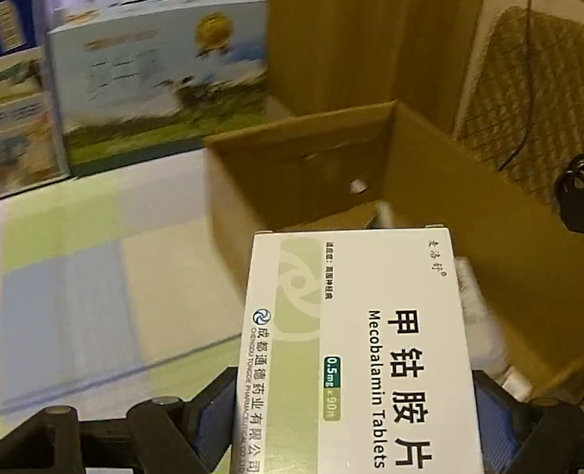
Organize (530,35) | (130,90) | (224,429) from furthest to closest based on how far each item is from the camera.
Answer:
(530,35) > (130,90) > (224,429)

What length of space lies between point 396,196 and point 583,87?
42.7 centimetres

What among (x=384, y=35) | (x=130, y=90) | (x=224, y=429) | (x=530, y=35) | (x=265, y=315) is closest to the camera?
(x=224, y=429)

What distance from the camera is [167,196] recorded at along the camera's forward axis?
22.84 inches

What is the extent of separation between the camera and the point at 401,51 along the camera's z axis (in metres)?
0.885

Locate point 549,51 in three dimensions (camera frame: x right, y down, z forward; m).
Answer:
(0.434, -0.328, 0.727)

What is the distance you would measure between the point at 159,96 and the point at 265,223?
226mm

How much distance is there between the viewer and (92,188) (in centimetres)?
59.3

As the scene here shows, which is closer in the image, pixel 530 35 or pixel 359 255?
pixel 359 255

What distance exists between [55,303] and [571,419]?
46.8cm

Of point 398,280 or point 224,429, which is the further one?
point 398,280

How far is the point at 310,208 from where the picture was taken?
0.536 metres

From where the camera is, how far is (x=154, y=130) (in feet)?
2.025

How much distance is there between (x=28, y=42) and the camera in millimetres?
476

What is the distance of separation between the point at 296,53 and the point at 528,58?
41.0 cm

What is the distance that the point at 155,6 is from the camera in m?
0.535

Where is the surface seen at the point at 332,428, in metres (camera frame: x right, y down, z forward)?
(0.010, 0.051, 0.124)

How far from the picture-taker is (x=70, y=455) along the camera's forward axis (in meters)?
0.076

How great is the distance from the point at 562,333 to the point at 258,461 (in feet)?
1.139

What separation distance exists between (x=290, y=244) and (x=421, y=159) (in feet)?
1.177

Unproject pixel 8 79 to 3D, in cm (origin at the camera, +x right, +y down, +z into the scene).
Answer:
(-33.6, -18.4, 49.0)

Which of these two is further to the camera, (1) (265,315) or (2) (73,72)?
(2) (73,72)

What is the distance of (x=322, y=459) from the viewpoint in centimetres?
11.9
